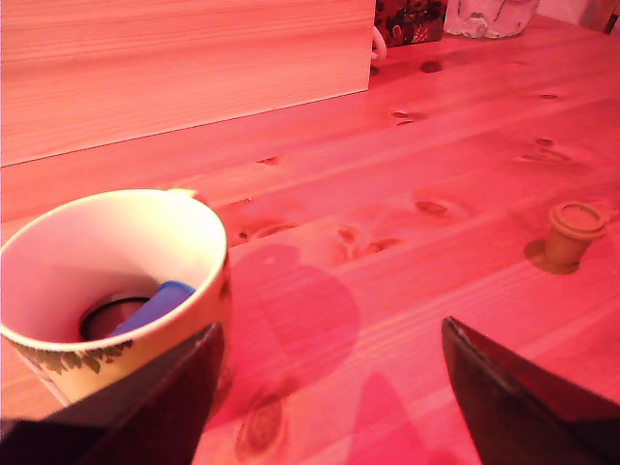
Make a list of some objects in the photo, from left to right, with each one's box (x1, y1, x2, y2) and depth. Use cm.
- white mug: [0, 189, 232, 405], 19.2 cm
- wooden box: [2, 0, 375, 166], 33.9 cm
- black ring: [79, 296, 149, 341], 20.0 cm
- blue plastic object: [108, 281, 195, 337], 18.0 cm
- white mug: [371, 26, 387, 61], 49.7 cm
- dark red patterned box: [375, 0, 448, 46], 55.5 cm
- clear glass bowl: [444, 0, 539, 39], 59.2 cm

